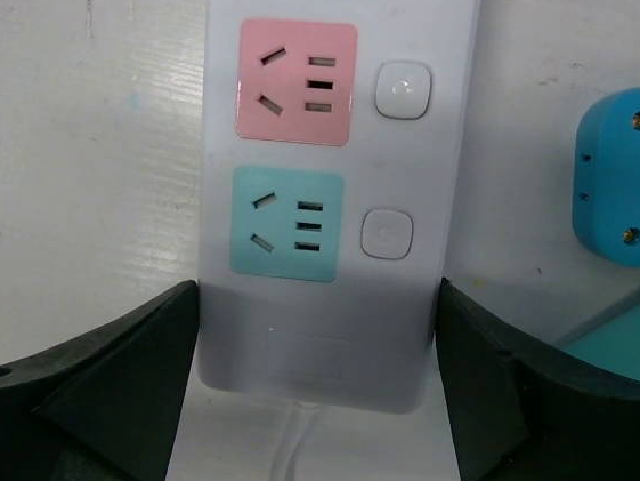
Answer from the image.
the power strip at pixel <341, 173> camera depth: 5.0 inches
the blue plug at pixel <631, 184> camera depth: 5.3 inches
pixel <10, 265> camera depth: 7.2 inches
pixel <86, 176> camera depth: 6.7 inches
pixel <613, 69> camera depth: 5.6 inches
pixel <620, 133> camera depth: 5.2 inches
